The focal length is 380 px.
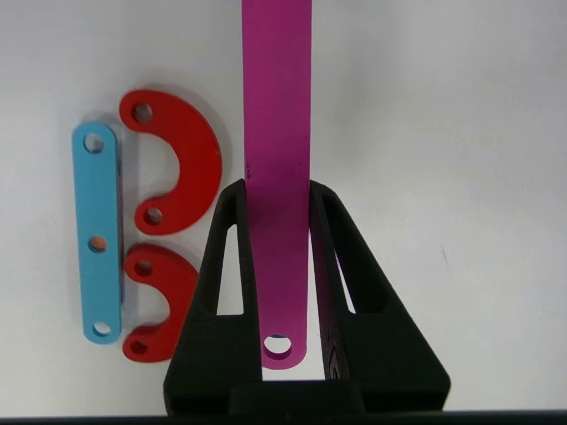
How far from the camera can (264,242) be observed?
0.129m

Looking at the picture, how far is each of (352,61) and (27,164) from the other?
166 millimetres

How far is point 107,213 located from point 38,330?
92 millimetres

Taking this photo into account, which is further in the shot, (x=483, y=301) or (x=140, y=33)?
(x=483, y=301)

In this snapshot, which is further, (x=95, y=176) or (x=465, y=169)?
(x=465, y=169)

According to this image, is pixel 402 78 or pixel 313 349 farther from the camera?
pixel 313 349

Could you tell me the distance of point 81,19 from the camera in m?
0.162

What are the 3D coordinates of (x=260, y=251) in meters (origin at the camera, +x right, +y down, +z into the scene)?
(-0.008, 0.013, 0.130)

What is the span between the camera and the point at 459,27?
18.0 centimetres

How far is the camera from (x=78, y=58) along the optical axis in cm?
16.7

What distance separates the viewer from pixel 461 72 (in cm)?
18.6

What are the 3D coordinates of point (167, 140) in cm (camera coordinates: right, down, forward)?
(-5.5, -3.4, 17.4)

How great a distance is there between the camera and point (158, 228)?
7.41 inches

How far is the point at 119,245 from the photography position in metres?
0.188

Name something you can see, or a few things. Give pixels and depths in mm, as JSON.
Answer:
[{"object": "pink bar", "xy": [277, 118], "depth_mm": 118}]

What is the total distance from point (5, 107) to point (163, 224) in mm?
94

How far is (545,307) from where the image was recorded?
0.234 m

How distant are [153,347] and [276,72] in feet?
0.554
